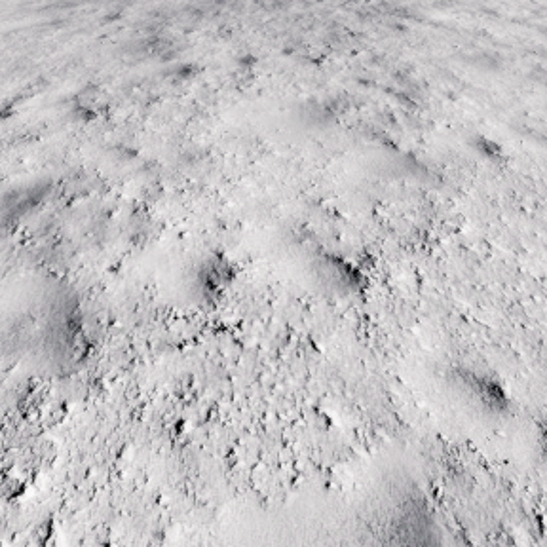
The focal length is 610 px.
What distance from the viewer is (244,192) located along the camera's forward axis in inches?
229

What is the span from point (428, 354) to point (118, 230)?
2615 mm

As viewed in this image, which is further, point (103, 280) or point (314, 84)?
point (314, 84)

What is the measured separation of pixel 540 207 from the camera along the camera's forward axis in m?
6.25

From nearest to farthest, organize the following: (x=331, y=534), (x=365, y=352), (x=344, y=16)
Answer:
(x=331, y=534) < (x=365, y=352) < (x=344, y=16)

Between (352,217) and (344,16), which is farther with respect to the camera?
(344,16)

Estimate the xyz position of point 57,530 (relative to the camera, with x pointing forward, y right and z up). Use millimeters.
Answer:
(3088, -1060, -1221)

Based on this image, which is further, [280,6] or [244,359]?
[280,6]

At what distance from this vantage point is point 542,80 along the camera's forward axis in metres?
9.71

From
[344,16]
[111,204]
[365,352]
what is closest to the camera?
[365,352]

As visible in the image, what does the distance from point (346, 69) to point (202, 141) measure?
3733 mm

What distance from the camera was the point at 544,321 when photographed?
484cm

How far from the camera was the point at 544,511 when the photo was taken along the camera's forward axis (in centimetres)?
359

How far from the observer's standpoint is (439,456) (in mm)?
3762

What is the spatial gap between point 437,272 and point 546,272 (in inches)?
36.8

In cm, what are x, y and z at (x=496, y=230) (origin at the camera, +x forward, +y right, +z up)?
(580, 201, 44)

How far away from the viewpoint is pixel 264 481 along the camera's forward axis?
11.4ft

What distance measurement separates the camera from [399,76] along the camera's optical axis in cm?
916

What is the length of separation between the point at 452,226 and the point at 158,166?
2911mm

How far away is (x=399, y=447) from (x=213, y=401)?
3.61 feet

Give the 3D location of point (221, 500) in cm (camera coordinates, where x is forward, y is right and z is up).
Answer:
(335, -29, -114)

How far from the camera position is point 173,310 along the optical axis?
174 inches

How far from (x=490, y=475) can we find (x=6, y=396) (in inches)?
110
